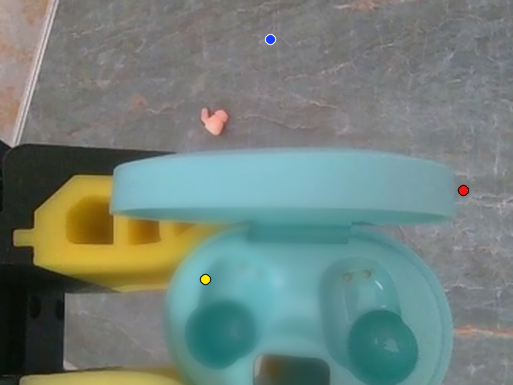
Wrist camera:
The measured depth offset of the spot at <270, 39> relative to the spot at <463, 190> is one hundred three millimetres.
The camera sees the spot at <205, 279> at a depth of one hundred eighteen millimetres.
